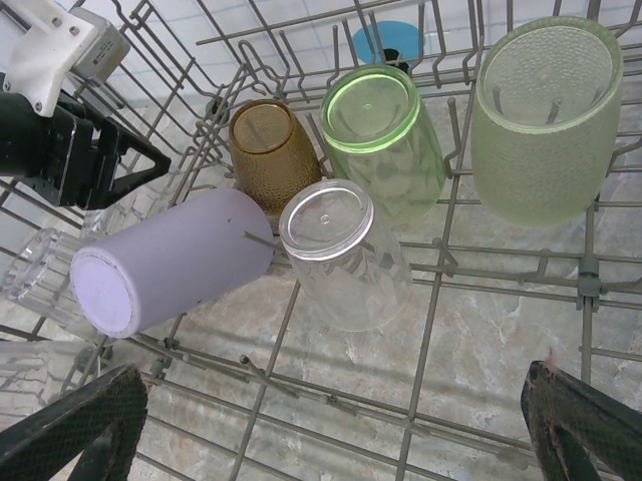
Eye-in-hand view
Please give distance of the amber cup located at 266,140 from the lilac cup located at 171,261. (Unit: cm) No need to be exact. Best guess: 11cm.
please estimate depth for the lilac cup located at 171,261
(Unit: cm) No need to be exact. Maybe 25cm.
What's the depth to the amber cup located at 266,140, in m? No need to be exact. Depth: 0.29m.
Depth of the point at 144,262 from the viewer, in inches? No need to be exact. Maybe 9in.
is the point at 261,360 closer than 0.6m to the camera yes
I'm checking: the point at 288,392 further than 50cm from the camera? no
